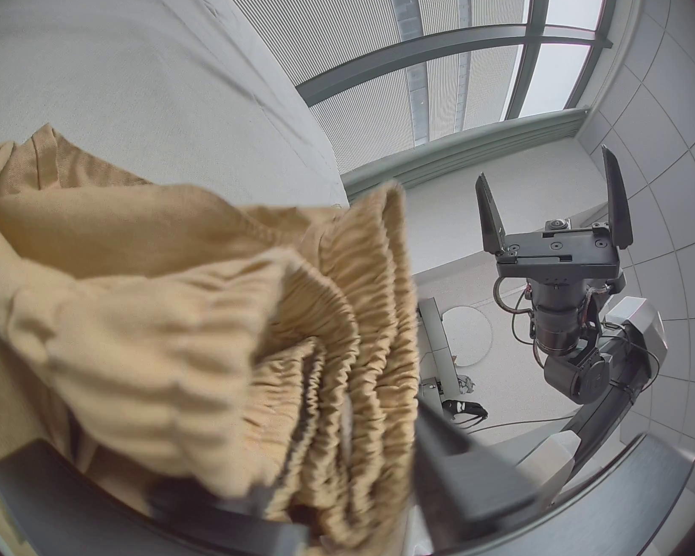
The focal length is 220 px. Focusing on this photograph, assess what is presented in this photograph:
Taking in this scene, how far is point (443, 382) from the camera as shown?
195.3 cm

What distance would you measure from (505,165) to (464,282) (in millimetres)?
1217

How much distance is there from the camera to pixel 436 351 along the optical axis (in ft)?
6.68

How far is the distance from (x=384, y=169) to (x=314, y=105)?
2.340 feet

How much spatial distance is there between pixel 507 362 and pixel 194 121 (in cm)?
270.9

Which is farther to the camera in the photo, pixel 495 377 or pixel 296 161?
pixel 495 377

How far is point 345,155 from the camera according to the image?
4.741 ft

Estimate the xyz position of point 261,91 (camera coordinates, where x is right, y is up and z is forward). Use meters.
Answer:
(-0.195, 0.430, 0.382)

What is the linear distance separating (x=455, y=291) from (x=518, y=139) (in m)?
1.59

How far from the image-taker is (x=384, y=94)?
104.1 cm

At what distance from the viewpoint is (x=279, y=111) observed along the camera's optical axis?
46.8cm

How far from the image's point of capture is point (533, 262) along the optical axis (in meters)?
0.15

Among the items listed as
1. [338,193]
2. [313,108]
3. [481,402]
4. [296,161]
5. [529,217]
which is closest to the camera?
[296,161]

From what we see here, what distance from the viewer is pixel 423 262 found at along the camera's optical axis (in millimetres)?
1795

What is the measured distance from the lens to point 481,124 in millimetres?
1398

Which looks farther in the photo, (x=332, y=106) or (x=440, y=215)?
(x=440, y=215)

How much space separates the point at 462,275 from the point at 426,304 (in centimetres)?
53.8

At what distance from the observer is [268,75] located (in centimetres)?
46.8

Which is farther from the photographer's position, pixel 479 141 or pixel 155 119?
pixel 479 141

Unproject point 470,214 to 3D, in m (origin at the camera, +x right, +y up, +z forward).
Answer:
(1.050, 0.523, 1.688)

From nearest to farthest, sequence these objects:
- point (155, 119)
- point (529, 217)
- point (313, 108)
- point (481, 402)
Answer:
1. point (155, 119)
2. point (313, 108)
3. point (529, 217)
4. point (481, 402)

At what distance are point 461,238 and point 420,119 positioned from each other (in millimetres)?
984

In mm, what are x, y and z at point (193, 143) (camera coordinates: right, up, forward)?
(-163, 142, 176)
